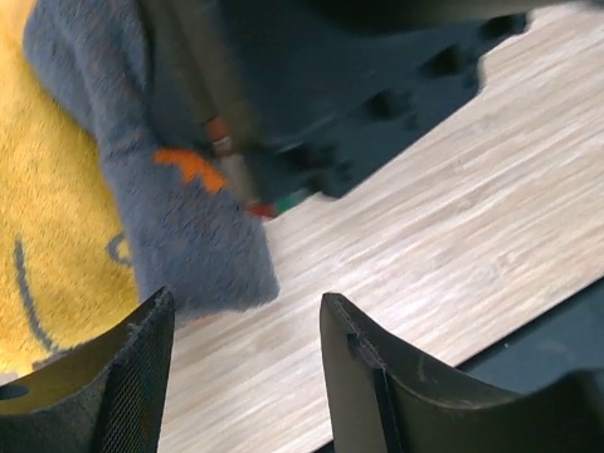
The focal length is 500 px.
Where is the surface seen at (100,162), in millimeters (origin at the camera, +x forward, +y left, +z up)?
(162, 68, 21)

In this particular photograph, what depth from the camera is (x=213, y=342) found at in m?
0.20

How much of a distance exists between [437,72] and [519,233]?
15.7 centimetres

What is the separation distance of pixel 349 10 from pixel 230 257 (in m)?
0.11

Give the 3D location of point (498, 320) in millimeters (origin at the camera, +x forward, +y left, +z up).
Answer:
(232, -90, -43)

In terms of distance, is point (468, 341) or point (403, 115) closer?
point (403, 115)

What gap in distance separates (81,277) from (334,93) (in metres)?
0.14

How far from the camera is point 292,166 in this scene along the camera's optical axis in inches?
3.14

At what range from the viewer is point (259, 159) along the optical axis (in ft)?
0.25

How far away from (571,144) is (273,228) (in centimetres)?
14.7

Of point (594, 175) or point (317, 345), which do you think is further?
point (594, 175)

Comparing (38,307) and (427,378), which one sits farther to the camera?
(38,307)

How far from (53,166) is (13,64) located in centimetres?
3.9

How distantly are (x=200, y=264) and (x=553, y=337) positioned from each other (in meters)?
0.17

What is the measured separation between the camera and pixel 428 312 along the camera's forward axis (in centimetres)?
22.4

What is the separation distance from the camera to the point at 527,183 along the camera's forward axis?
0.24 meters

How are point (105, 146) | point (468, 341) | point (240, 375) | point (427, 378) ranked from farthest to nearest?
point (468, 341), point (240, 375), point (105, 146), point (427, 378)

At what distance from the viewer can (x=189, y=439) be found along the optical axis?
0.20m

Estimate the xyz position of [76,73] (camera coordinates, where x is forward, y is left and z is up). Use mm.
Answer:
(157, 74, 50)

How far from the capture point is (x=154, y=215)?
0.16 meters

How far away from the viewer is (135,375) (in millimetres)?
92

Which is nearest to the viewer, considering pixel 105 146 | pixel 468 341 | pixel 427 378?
pixel 427 378

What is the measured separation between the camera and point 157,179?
0.524 ft
